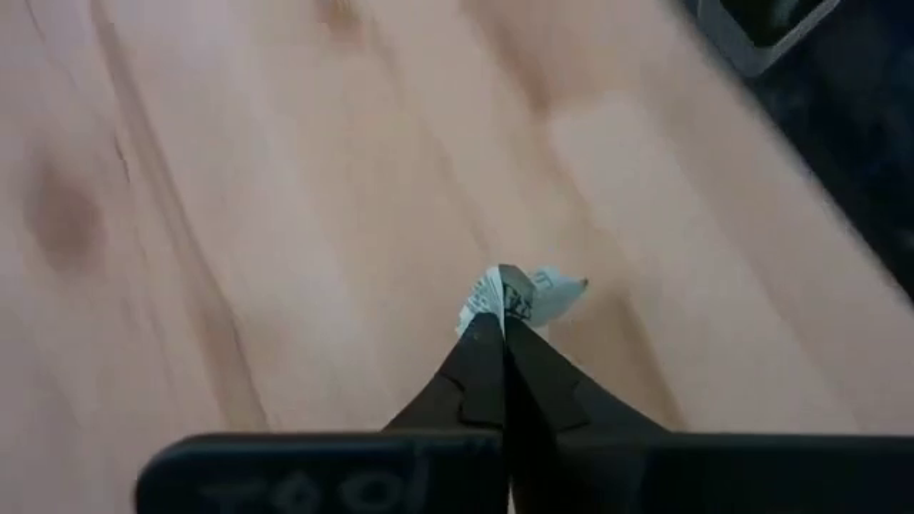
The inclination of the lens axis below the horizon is 66 deg.
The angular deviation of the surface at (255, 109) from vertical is 90 deg.
